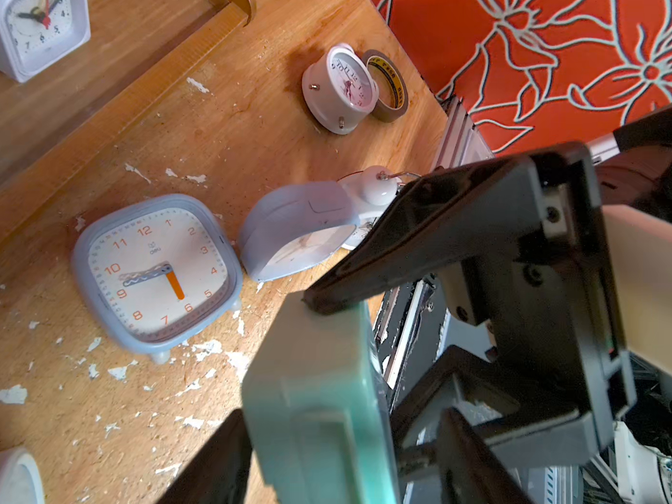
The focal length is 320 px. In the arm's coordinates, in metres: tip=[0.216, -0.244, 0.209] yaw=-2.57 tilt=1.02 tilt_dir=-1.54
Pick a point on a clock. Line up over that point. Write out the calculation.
Clock: at (17, 5)
Where the gripper would land: (341, 421)
Gap right in the picture ≈ -0.123 m
Gap up in the picture ≈ 0.182 m
Picture right, in the arm's axes = (cos(yaw), sin(yaw)) = (cos(-2.57), sin(-2.57)) = (-0.841, -0.541)
Picture up, in the arm's axes = (-sin(yaw), cos(yaw)) = (0.541, -0.841)
Move = gap right × picture right + gap up × picture up = -0.123 × (-0.841, -0.541) + 0.182 × (0.541, -0.841) = (0.202, -0.087) m
New position = tip + move = (0.216, -0.244) + (0.202, -0.087) = (0.418, -0.331) m
Length of the move = √(0.202² + (-0.087)²) = 0.220 m
Lined up already (within 0.02 m)? 0.220 ≥ 0.02, so no
